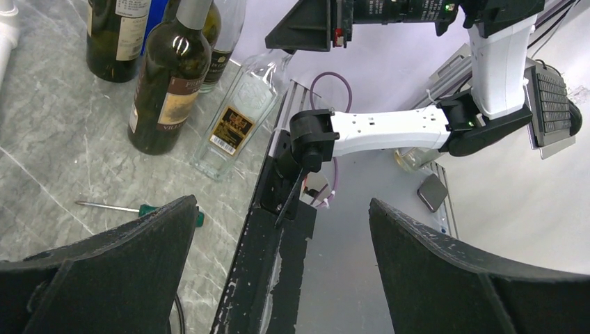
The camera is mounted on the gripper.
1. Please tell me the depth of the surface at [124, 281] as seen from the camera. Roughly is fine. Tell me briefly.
In camera coordinates, the surface at [124, 281] has a depth of 3 inches.
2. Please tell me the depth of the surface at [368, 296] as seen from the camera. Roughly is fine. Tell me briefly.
In camera coordinates, the surface at [368, 296] has a depth of 21 inches.
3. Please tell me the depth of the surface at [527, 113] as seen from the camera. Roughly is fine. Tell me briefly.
In camera coordinates, the surface at [527, 113] has a depth of 17 inches.
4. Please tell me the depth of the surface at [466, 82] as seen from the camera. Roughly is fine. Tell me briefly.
In camera coordinates, the surface at [466, 82] has a depth of 26 inches.
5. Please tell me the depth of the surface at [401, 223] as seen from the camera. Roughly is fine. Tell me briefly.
In camera coordinates, the surface at [401, 223] has a depth of 4 inches.
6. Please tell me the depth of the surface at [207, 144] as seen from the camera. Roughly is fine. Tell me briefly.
In camera coordinates, the surface at [207, 144] has a depth of 18 inches.
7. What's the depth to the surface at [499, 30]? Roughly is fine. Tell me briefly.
The surface at [499, 30] sits 13 inches from the camera.
